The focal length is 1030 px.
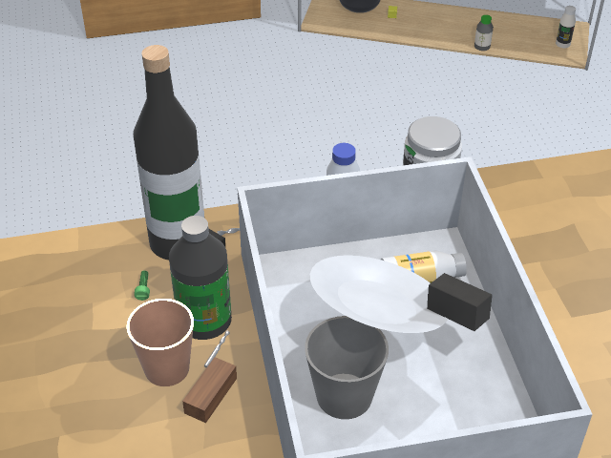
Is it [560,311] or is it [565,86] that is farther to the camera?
[565,86]

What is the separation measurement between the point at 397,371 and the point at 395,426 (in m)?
0.08

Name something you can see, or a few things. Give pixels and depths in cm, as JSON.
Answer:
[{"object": "bottle", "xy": [201, 278], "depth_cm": 117.6}, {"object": "block", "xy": [459, 301], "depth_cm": 114.7}]

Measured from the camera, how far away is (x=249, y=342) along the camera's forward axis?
4.104 ft

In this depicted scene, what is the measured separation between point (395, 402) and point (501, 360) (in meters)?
0.14

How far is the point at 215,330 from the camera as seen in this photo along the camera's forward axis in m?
1.25

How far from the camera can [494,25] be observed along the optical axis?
3.12 meters

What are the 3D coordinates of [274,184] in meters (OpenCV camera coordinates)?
(-0.038, -0.055, 1.273)

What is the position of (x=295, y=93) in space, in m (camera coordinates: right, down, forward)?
(-0.028, -0.378, 2.886)

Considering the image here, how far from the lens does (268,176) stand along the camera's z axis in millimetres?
2641

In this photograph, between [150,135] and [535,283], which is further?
[535,283]

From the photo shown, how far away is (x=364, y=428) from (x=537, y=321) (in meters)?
0.23

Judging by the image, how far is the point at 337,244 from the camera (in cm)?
136.4

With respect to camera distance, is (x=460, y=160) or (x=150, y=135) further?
(x=460, y=160)

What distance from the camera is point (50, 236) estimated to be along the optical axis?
4.521ft

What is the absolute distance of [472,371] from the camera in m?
1.22

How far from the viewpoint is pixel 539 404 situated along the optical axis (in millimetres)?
1160

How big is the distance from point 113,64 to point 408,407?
2.04m
